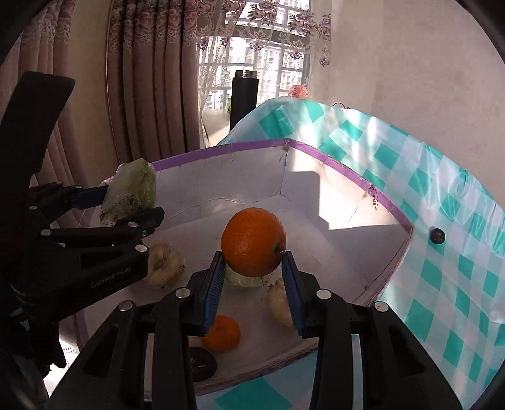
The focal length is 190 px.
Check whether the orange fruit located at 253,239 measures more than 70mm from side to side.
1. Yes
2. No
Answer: 2.
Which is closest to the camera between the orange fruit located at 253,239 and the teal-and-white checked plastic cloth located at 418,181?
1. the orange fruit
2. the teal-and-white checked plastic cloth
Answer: 1.
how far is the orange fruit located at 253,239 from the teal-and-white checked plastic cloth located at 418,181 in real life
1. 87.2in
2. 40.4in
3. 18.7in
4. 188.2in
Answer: 3.
